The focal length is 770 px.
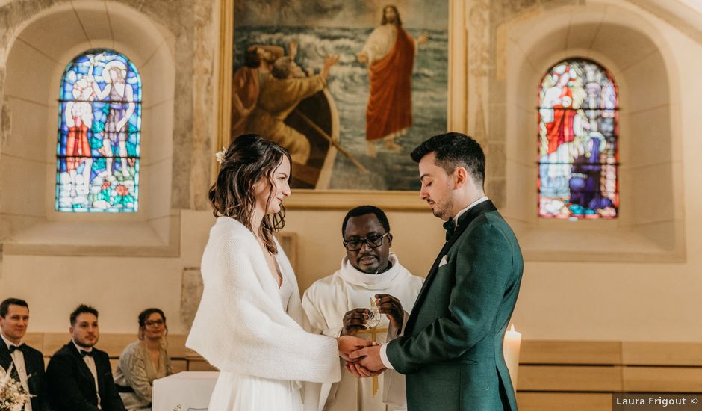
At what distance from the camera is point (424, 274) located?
25.2 feet

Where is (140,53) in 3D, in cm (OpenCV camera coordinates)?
(-232, -167, 850)

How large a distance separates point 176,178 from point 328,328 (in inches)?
148

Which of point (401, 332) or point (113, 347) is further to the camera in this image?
point (113, 347)

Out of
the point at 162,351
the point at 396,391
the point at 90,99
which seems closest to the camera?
the point at 396,391

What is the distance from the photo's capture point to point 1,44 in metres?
8.01

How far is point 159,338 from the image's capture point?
7.09m

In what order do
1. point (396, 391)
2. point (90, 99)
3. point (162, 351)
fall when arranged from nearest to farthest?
point (396, 391) → point (162, 351) → point (90, 99)

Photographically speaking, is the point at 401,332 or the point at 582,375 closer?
the point at 401,332

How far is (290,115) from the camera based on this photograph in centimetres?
796

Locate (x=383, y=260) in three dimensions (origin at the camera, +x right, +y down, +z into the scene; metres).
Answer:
(0.20, 0.33, 4.68)

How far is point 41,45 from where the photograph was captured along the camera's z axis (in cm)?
832

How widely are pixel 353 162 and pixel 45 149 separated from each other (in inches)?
134

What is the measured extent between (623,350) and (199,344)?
576 cm

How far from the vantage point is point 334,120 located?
7.96m

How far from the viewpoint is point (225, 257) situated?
117 inches

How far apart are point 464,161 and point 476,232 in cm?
37

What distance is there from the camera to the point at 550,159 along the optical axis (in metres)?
8.53

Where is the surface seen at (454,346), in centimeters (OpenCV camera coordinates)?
(39, 53, 291)

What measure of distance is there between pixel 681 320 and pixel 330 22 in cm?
468

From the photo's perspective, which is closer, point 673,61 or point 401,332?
point 401,332

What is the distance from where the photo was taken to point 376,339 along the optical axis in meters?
4.10

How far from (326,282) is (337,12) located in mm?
4069
